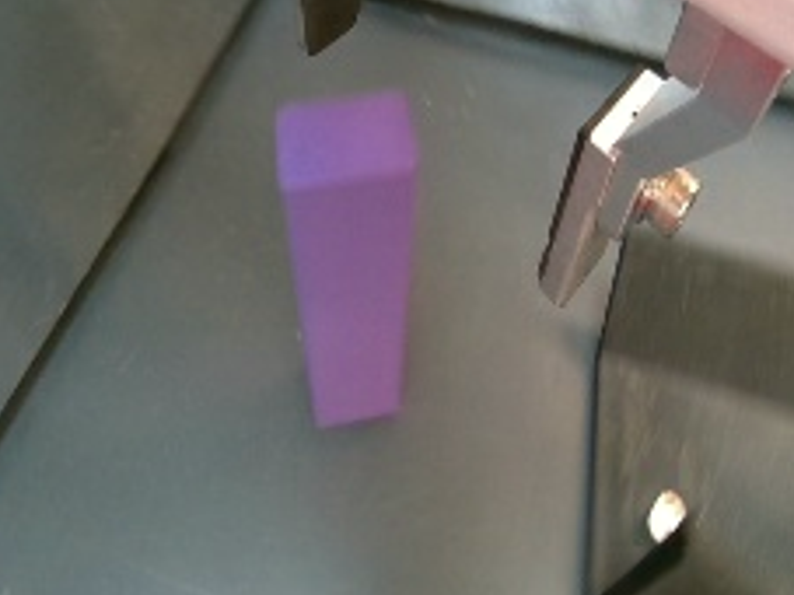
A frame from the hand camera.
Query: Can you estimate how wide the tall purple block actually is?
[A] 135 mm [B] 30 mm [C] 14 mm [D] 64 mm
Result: B
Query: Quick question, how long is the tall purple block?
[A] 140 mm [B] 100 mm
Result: B
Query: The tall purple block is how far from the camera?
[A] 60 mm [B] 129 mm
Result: B
